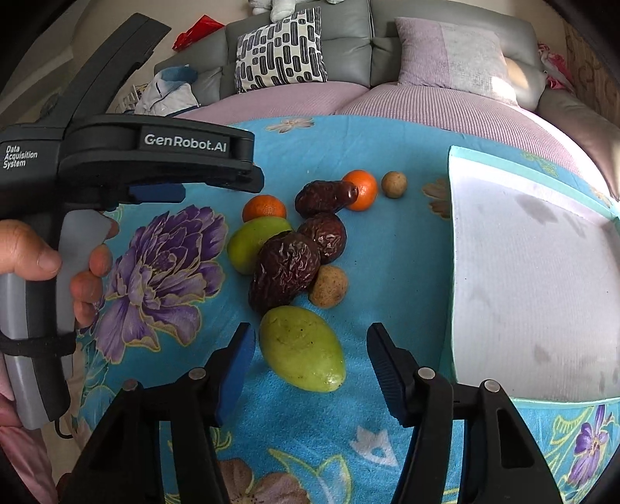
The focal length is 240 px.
1. The green mango — depth? Use a full sentence.
The depth of the green mango is 105 millimeters.
2. How far should the jaws open to grab the green mango? Use a full sentence.
To grasp the green mango, the gripper must open about 36 millimeters.
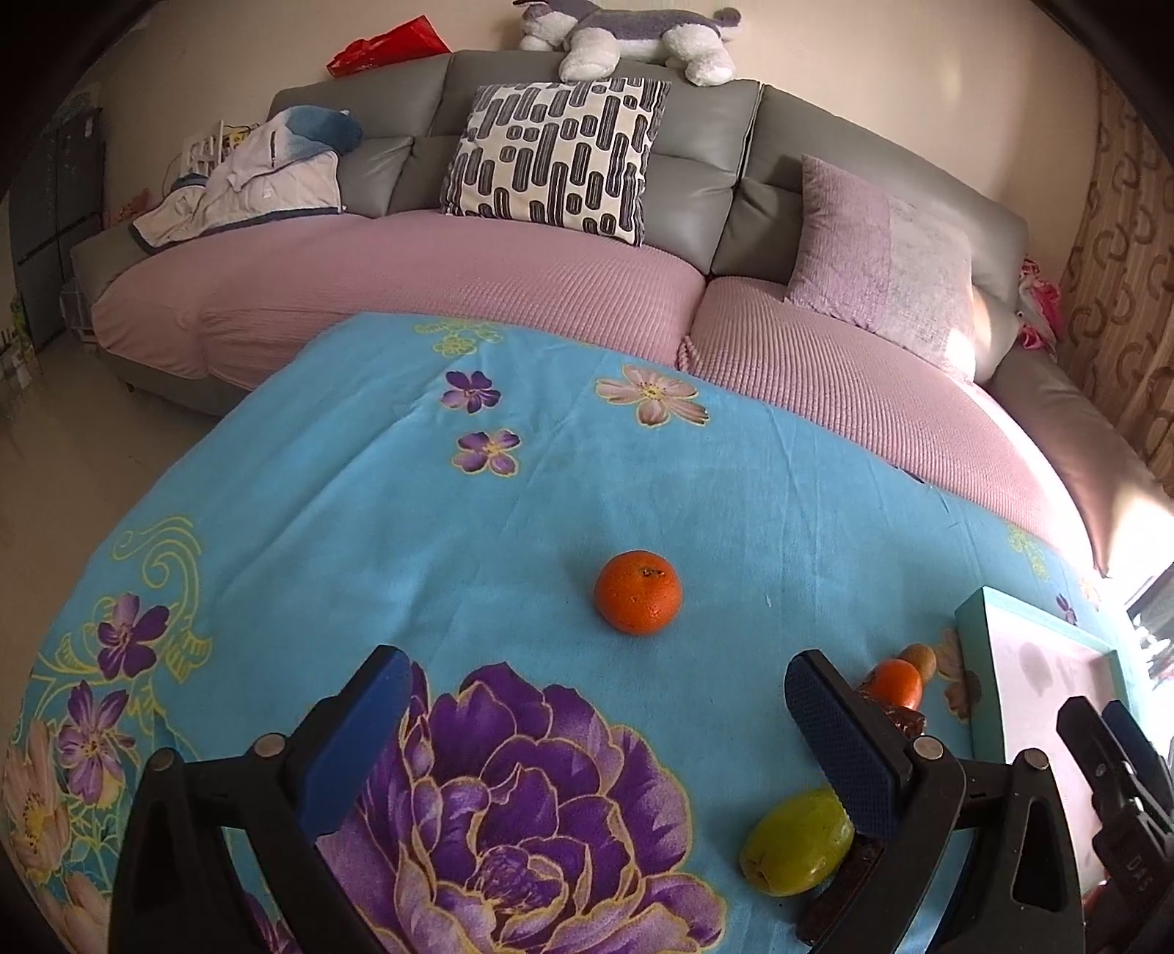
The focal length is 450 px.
3. The green fruit — depth? Use a full sentence.
The depth of the green fruit is 116 millimeters.
4. How far should the jaws open to grab the lone orange? Use a full sentence.
To grasp the lone orange, the gripper must open about 39 millimeters.
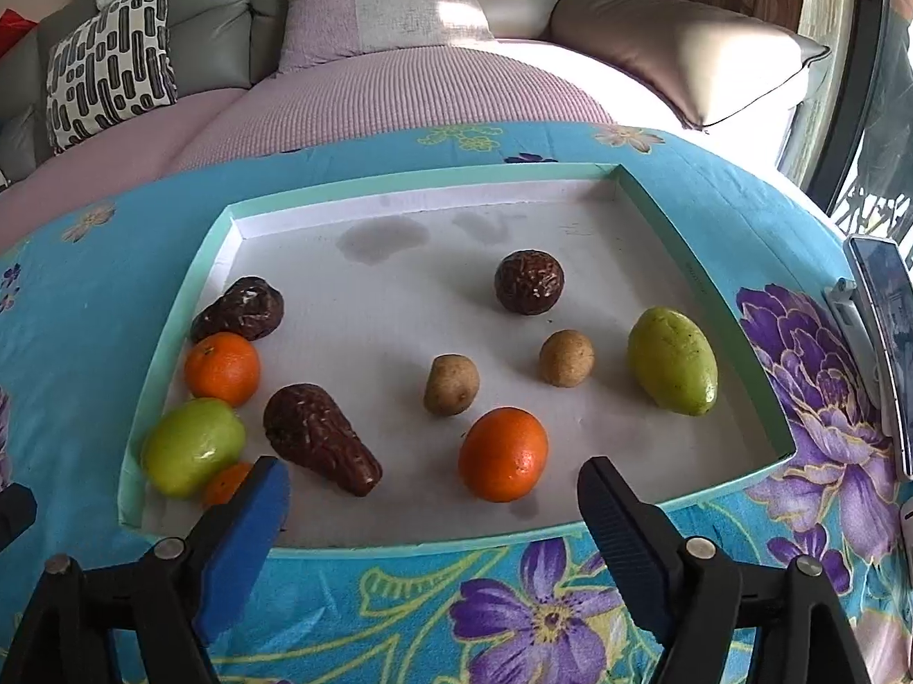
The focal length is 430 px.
5. The pale green mango — depth? Use a full sentence.
The depth of the pale green mango is 159 millimeters.
6. How far should the jaws open to grab the round dark fruit? Use a full sentence.
To grasp the round dark fruit, the gripper must open about 36 millimeters.
